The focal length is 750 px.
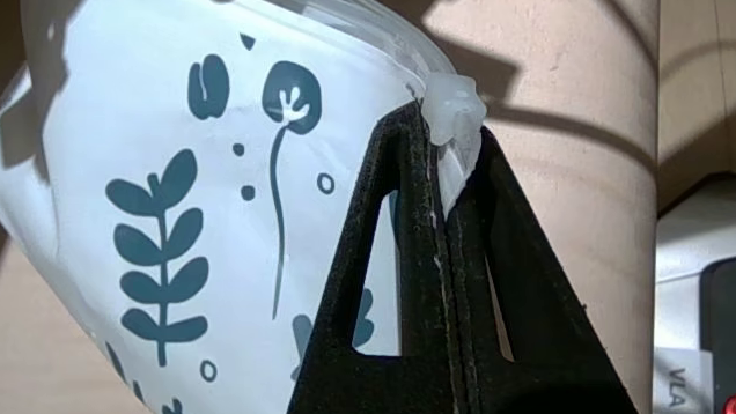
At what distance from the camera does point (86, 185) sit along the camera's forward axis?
6.34 inches

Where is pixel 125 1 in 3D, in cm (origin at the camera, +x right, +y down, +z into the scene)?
(-5.2, -4.4, 15.8)

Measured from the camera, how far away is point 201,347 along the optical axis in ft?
0.491

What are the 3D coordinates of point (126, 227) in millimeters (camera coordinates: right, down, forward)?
(-50, 4, 157)

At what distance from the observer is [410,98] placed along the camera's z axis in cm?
13.0

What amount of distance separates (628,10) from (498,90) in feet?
0.178

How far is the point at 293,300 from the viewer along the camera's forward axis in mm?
142

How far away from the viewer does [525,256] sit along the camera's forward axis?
0.095 meters

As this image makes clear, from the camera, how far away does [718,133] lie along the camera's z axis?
0.993 m

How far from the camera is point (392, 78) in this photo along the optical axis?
13.1 centimetres

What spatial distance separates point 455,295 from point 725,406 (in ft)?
2.208

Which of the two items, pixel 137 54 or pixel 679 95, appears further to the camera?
pixel 679 95

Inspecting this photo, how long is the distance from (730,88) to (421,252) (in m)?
1.052

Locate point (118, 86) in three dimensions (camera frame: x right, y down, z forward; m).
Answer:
(-0.053, -0.026, 0.158)

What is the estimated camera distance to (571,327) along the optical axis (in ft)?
0.280

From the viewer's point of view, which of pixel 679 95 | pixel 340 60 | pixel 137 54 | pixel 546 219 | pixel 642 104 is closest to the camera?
pixel 340 60

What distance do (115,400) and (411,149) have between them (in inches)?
6.21

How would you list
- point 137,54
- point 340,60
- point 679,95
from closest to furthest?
point 340,60
point 137,54
point 679,95

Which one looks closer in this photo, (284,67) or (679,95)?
(284,67)

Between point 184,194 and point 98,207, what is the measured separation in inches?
0.87

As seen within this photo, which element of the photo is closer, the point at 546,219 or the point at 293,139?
the point at 293,139

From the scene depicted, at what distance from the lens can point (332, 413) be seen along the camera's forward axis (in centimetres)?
7.7

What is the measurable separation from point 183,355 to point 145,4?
73mm
